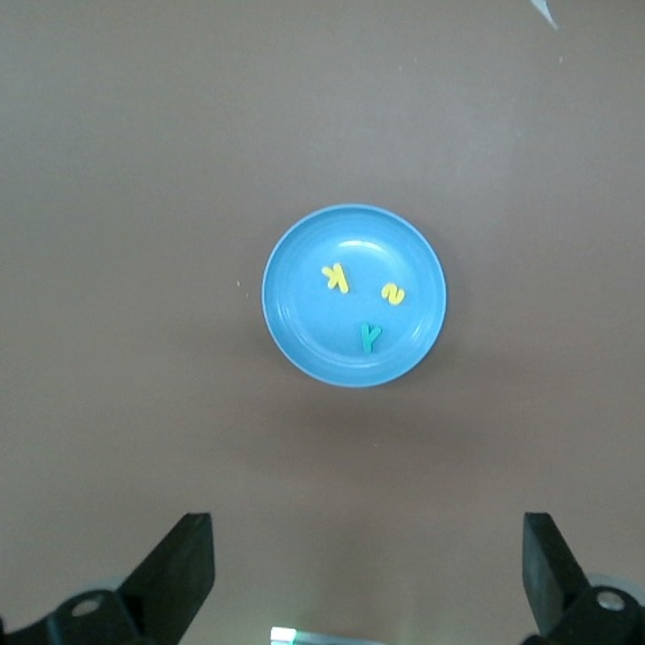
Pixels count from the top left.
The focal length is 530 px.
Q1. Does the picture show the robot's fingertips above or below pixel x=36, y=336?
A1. In the picture, the robot's fingertips are below pixel x=36, y=336.

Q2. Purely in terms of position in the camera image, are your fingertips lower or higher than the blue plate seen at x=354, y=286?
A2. In the camera image, the fingertips appear lower than the blue plate seen at x=354, y=286.

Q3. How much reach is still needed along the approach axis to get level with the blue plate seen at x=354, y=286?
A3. 0.427 m or so.

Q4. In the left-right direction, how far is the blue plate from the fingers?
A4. From here, 0.044 m left.

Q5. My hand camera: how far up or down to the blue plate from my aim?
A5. 0.068 m up in the wrist view.

